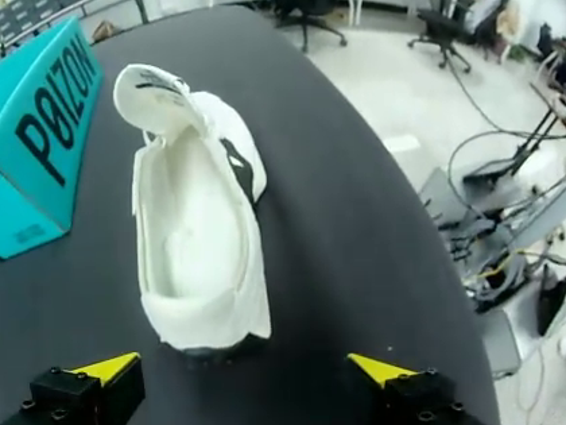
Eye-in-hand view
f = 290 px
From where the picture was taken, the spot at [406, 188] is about 12.3 inches away.
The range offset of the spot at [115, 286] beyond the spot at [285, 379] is 1.3 inches.
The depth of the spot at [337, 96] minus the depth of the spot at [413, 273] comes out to 5.7 inches.
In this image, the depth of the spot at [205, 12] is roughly 25.1 inches.
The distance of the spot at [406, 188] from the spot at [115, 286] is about 13.1 inches.
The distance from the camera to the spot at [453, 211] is 35.4 inches.
